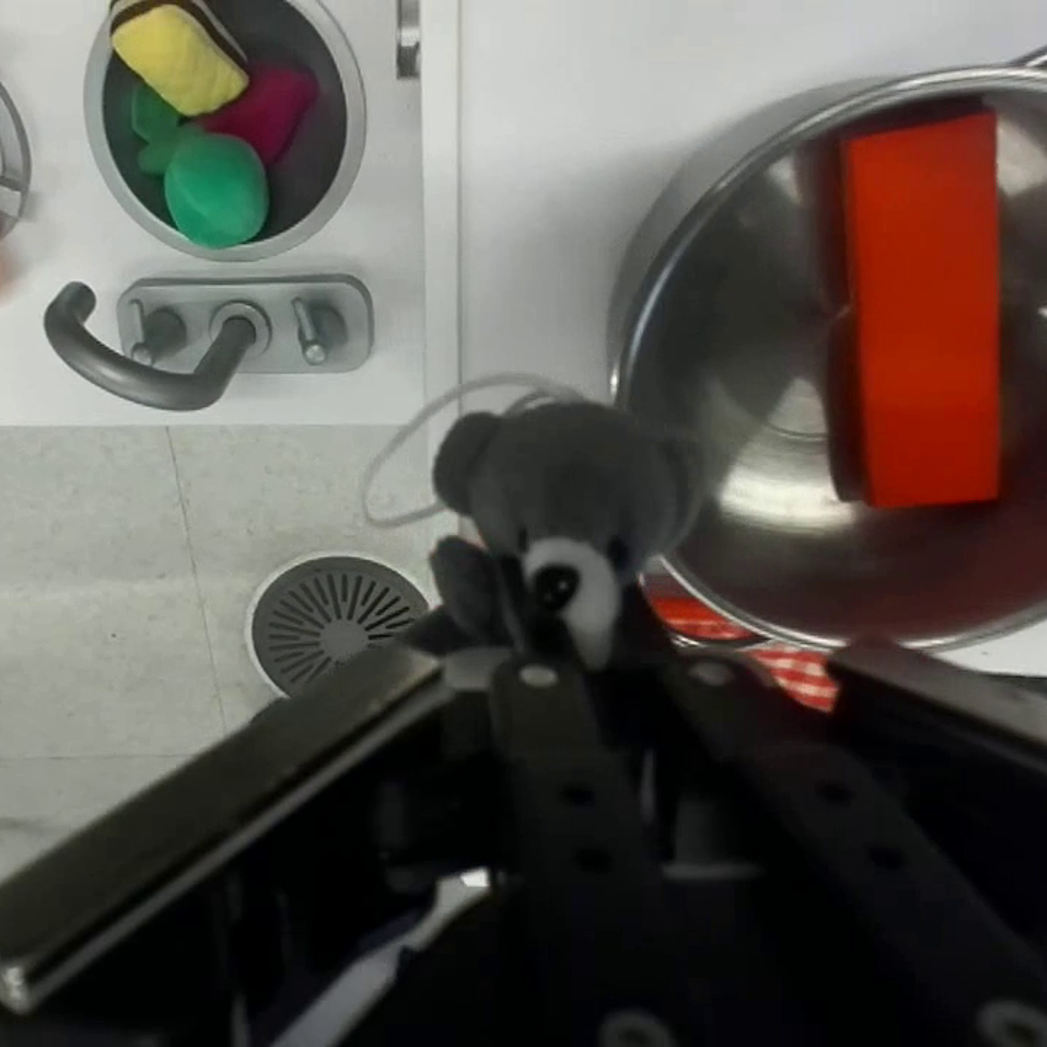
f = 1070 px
Give me the range from the camera to the orange-red block. Use mm.

235 millimetres

The green plush toy located at (214, 189) is how far from the grey tap located at (147, 386)? Use mm.

167 millimetres

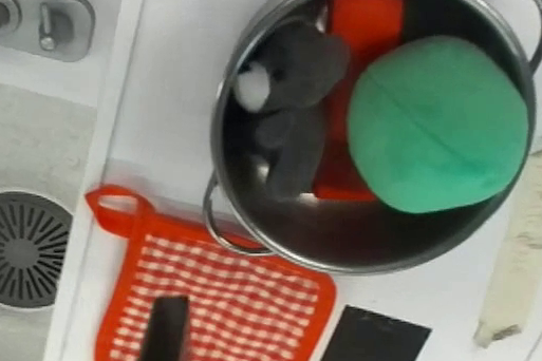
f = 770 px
Give me the range from the camera to the green plush toy. Use mm.

267 millimetres

